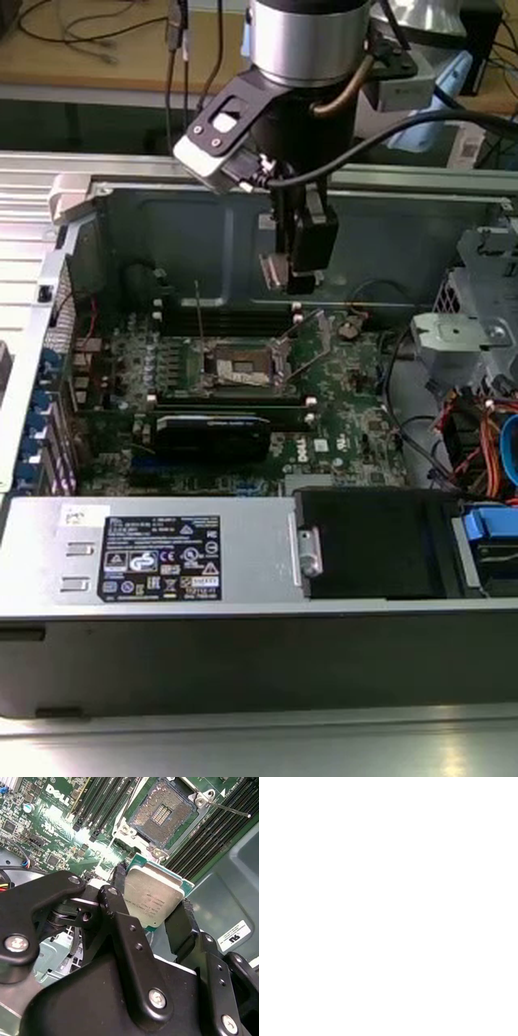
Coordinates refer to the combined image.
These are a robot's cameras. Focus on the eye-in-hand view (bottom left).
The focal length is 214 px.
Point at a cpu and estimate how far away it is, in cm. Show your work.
Position in the image: (153, 897)
Edges: (125, 878), (174, 909)
Span in the image = √((174 - 125)² + (909 - 878)²) = 58 px
Real span ≈ 4.2 cm
Distance = focal length · real span / span in the image = 214 · 4.2 / 58 = 15.5 cm
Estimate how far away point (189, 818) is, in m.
0.234
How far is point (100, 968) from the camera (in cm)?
7.1
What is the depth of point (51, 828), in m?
0.243
